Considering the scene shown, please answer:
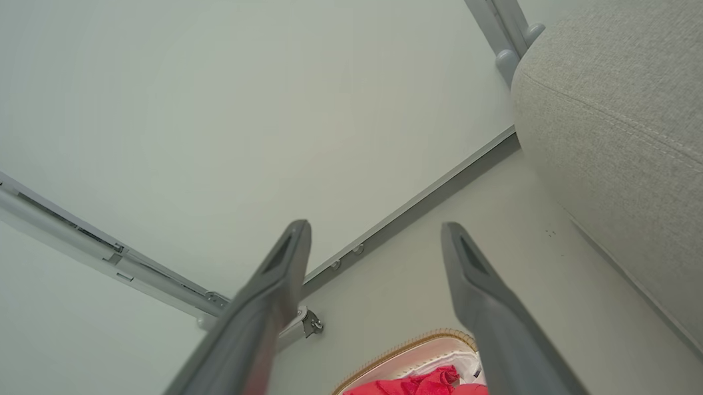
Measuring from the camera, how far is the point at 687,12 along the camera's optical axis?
227 millimetres

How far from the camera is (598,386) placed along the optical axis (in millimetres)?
399

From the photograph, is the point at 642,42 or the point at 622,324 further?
the point at 622,324

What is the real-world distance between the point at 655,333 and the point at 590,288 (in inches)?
3.84

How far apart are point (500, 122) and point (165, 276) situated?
928mm

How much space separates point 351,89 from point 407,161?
0.208 metres

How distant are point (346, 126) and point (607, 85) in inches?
19.61

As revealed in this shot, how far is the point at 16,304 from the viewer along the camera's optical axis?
1.879 feet

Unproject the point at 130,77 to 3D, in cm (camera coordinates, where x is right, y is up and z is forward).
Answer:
(-41.9, 22.8, 62.6)

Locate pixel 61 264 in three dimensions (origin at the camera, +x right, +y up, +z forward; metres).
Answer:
(-0.596, -0.138, 0.670)

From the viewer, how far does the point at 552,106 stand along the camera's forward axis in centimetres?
32.9

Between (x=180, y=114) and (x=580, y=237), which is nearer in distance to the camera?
(x=580, y=237)

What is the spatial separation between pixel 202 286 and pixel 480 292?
1.000 metres

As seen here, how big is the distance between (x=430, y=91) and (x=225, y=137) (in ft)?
1.448

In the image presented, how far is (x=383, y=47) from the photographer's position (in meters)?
0.624

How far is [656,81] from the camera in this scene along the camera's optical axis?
0.227 meters

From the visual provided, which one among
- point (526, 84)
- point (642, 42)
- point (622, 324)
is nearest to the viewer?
point (642, 42)

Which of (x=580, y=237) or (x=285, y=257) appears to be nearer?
(x=285, y=257)

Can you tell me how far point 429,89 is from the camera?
26.37 inches

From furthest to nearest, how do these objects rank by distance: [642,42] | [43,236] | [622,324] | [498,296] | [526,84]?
[43,236]
[622,324]
[526,84]
[642,42]
[498,296]

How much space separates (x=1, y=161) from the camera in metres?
0.693

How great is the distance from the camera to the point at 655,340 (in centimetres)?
38.6

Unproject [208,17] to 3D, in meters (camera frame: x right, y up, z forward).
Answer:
(-0.252, 0.319, 0.584)
